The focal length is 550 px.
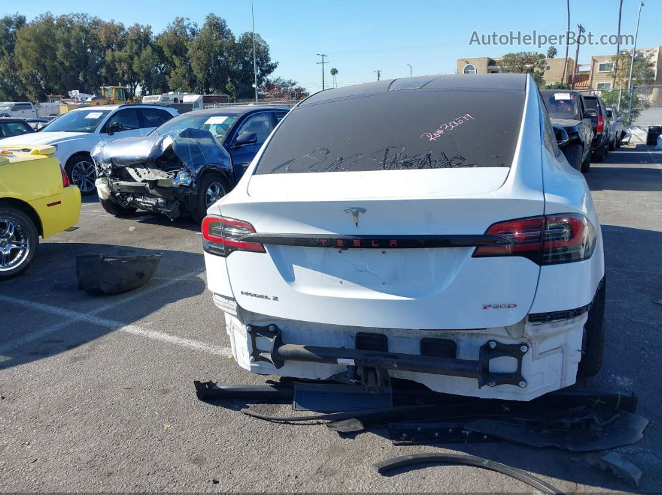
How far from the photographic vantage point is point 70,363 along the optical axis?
4050 millimetres

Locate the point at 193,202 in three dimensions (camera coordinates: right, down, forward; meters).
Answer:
(-1.96, -0.64, 7.87)

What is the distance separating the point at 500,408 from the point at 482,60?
78.2 meters

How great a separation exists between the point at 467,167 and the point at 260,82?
5869 cm

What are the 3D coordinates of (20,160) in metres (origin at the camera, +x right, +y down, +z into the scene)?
(-3.54, -1.00, 6.27)

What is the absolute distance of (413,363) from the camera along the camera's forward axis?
8.73 ft

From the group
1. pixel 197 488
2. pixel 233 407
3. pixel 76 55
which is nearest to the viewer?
pixel 197 488

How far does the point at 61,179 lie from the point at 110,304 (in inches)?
87.9

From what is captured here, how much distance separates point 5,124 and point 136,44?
49.0m

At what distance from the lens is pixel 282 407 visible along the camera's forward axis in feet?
11.1

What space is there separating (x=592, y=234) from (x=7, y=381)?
150 inches

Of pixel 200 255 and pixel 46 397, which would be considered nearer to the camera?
pixel 46 397

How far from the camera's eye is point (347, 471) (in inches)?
109

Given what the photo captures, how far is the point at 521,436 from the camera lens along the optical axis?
2.91 meters

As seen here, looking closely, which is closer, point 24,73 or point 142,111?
point 142,111

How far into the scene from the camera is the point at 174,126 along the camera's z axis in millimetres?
9378

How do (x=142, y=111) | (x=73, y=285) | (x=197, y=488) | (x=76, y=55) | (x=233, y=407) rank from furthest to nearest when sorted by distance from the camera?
1. (x=76, y=55)
2. (x=142, y=111)
3. (x=73, y=285)
4. (x=233, y=407)
5. (x=197, y=488)

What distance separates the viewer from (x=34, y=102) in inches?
2347

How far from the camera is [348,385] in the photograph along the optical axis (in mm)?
3254

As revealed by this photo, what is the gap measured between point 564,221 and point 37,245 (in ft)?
19.4

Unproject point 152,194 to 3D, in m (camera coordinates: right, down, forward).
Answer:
(-2.54, -0.76, 7.84)

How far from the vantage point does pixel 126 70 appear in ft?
194

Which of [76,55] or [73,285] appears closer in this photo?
[73,285]
